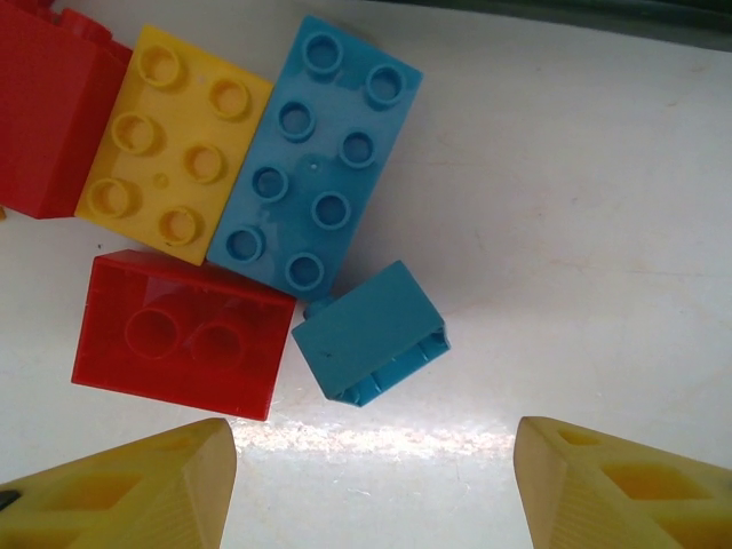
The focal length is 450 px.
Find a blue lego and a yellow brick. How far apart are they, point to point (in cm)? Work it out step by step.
Blue lego: pixel (341, 97), depth ~ 10.8 cm
Yellow brick: pixel (187, 113), depth ~ 10.4 cm
Offset across the image ~ 3.6 cm
Depth offset = 10.8 - 10.4 = 0.4 cm
Total distance = sqrt(offset across the image**2 + depth offset**2) = sqrt(3.6**2 + 0.4**2) = 3.6 cm
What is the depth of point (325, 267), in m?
0.11
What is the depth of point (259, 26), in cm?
12.1
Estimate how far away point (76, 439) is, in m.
0.13
